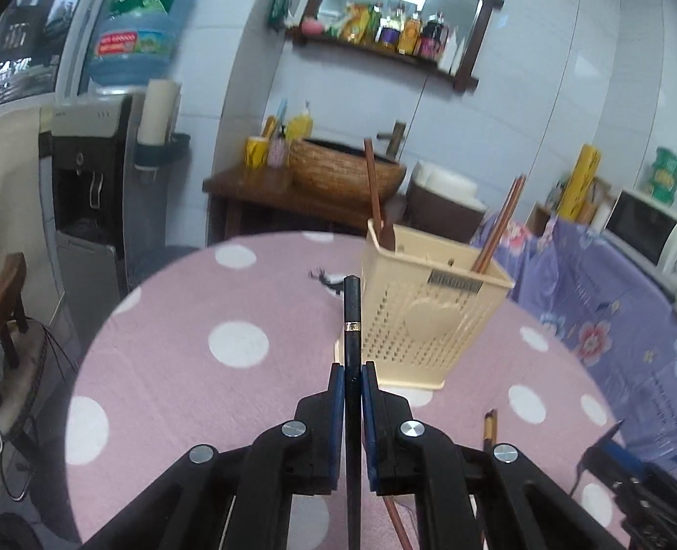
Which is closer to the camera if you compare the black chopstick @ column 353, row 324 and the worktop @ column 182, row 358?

the black chopstick

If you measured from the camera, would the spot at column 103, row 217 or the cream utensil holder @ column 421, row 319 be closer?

the cream utensil holder @ column 421, row 319

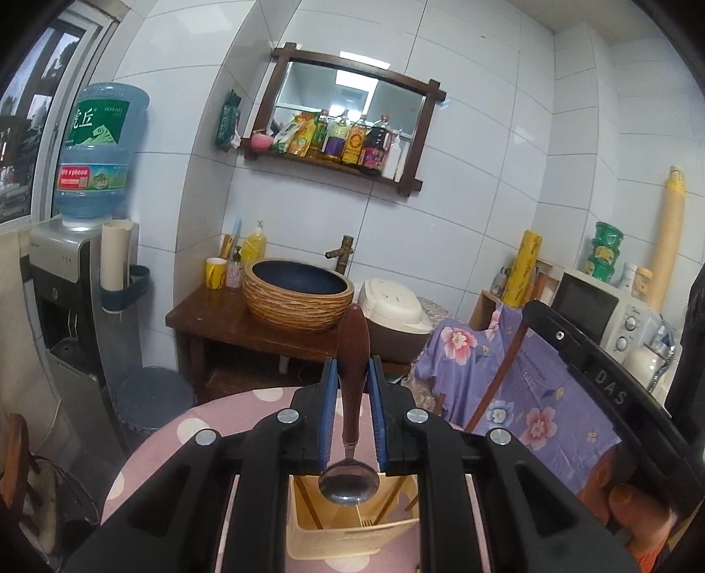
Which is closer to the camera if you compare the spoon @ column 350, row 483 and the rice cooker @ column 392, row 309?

the spoon

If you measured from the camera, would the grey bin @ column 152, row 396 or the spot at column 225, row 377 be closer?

the grey bin @ column 152, row 396

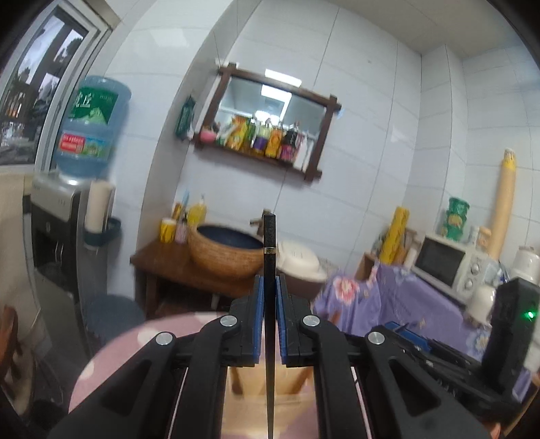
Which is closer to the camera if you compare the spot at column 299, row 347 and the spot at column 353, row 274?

the spot at column 299, row 347

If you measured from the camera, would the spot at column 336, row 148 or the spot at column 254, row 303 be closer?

the spot at column 254, row 303

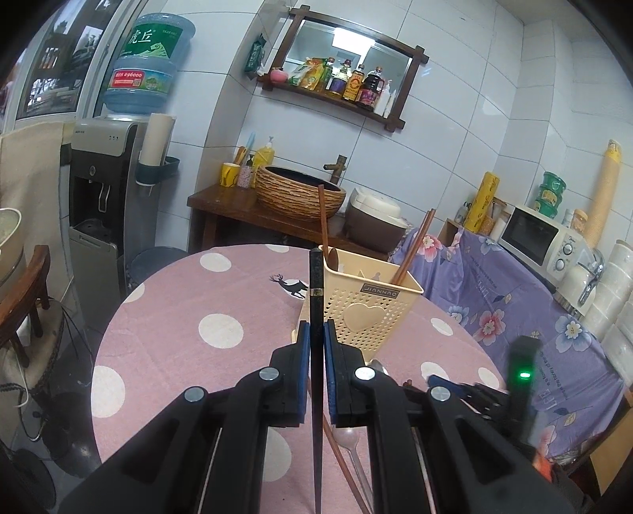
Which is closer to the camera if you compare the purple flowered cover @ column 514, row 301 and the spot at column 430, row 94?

the purple flowered cover @ column 514, row 301

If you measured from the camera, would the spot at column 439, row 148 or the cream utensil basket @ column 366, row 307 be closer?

the cream utensil basket @ column 366, row 307

